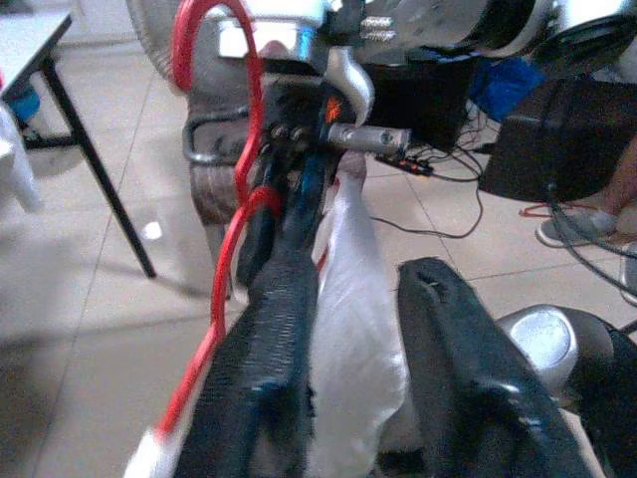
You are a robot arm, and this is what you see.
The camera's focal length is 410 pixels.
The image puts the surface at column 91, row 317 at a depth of 108cm.
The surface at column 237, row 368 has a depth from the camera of 6cm.
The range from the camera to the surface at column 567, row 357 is 32cm.
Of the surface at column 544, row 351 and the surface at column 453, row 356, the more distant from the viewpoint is the surface at column 544, row 351.
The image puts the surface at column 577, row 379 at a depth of 33cm.
